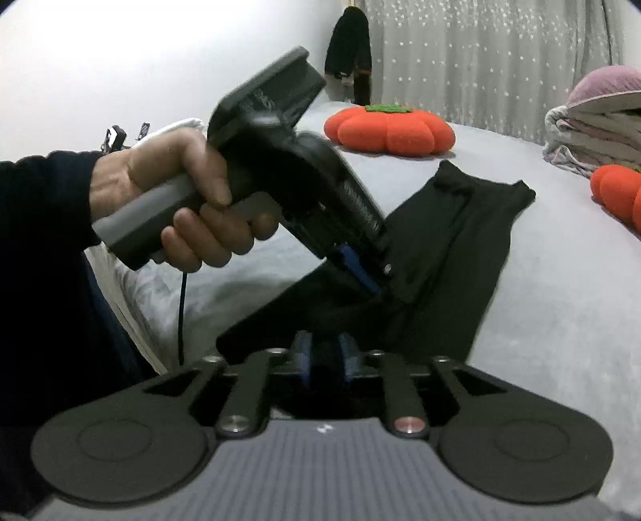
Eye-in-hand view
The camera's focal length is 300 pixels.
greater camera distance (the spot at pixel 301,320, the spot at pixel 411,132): the spot at pixel 411,132
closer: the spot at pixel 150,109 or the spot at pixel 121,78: the spot at pixel 121,78
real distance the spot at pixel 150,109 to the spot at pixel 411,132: 1.64 metres
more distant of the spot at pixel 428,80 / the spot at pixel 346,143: the spot at pixel 428,80
